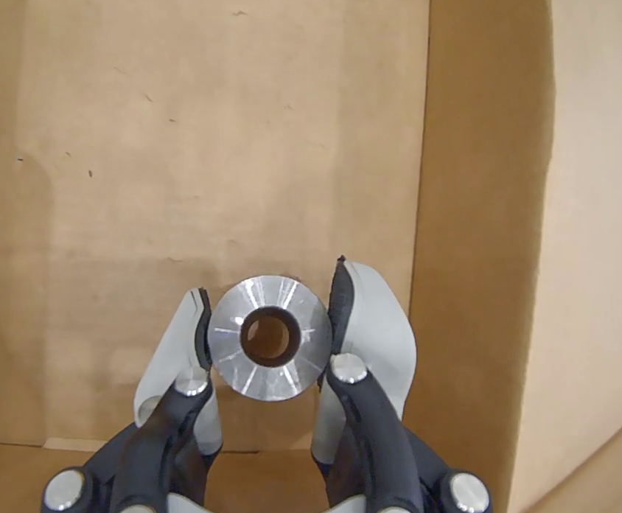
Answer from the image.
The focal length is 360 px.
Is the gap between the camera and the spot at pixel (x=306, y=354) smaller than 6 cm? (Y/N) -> N
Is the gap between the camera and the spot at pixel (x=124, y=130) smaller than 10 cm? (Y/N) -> N
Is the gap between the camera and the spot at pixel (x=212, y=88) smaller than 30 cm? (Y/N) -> Y
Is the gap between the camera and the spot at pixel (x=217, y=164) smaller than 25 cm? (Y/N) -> Y
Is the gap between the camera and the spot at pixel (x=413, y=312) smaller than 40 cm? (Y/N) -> Y
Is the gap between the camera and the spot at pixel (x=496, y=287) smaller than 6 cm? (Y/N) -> N
